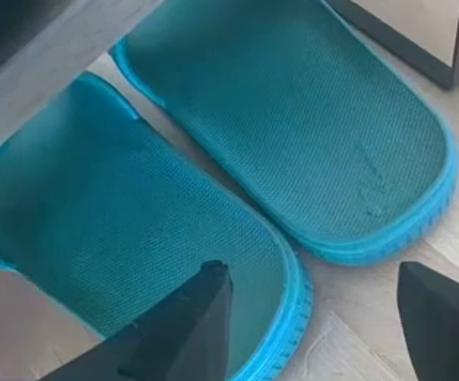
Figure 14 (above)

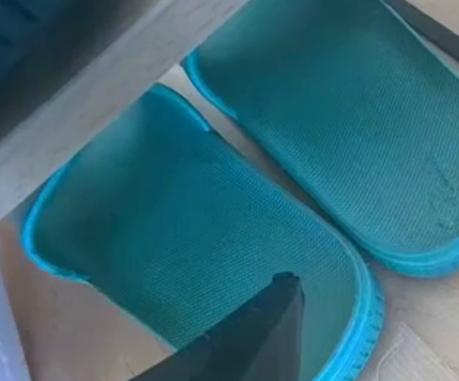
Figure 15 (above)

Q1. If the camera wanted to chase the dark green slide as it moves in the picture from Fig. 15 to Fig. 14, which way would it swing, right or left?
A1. left

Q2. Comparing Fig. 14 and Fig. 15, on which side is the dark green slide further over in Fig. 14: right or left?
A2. left

